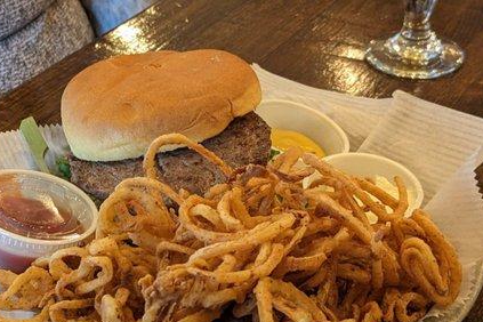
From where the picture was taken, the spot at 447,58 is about 77.1 cm away.
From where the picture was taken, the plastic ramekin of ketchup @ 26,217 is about 57.0 cm away.
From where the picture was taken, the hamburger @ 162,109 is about 59.9 cm away.
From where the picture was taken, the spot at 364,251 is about 49.5 cm away.
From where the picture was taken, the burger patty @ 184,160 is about 60.4 cm away.
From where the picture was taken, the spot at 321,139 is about 68.1 cm away.
